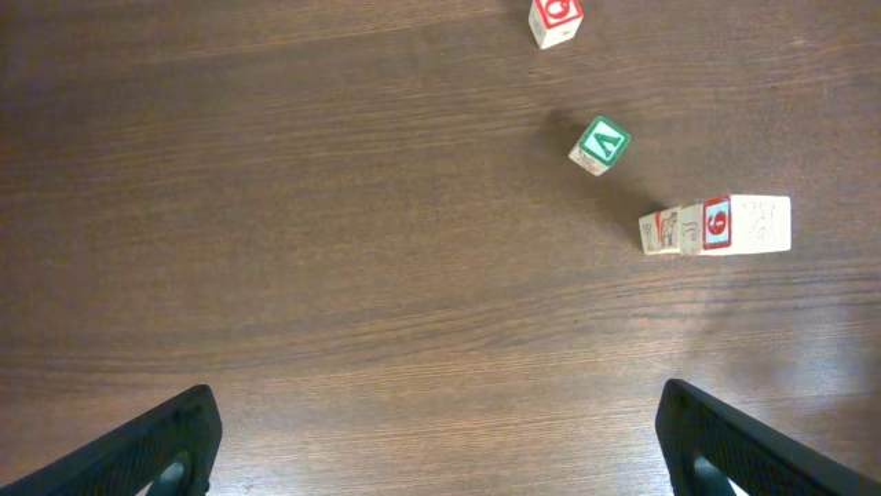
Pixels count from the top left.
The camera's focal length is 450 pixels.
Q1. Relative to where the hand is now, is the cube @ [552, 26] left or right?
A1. Right

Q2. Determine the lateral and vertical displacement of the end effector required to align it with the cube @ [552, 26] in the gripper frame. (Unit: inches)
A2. Right by 3.3 inches / up by 3.0 inches

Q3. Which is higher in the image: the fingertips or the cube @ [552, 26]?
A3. The cube @ [552, 26]

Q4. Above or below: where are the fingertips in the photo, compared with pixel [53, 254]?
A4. Below

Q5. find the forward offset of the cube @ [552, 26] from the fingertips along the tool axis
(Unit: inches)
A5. 12.3 inches

